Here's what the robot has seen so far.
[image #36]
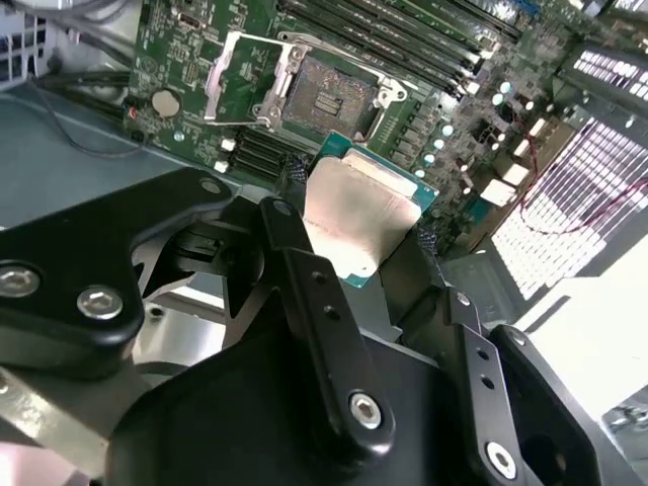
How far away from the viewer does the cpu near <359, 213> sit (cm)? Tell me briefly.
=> Roughly 14.5 centimeters from the viewpoint.
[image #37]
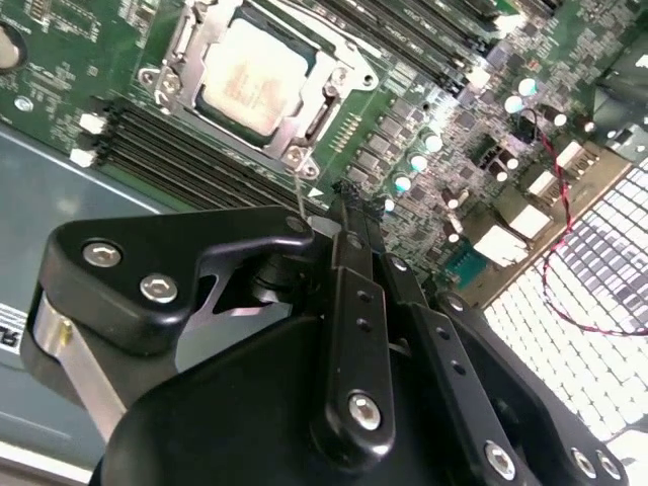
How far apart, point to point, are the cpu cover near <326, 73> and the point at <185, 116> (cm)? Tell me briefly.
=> Just about 7.5 centimeters.
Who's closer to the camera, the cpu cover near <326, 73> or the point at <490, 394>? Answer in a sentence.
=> I'd say the point at <490, 394>.
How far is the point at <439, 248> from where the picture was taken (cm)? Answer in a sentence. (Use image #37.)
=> I'd estimate 24.3 centimeters.
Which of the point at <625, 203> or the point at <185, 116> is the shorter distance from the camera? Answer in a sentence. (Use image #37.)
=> The point at <625, 203> is closer.
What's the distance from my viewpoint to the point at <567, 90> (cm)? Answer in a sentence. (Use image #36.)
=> It's roughly 28.8 centimeters from the lens.
